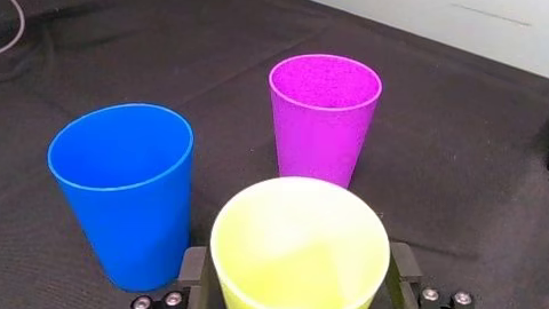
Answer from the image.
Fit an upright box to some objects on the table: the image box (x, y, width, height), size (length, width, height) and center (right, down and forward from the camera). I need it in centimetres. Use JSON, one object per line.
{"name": "blue cup", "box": [48, 103, 145, 189], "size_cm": [6.4, 6.2, 8.3], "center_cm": [-7.1, 2.6, 22.9]}

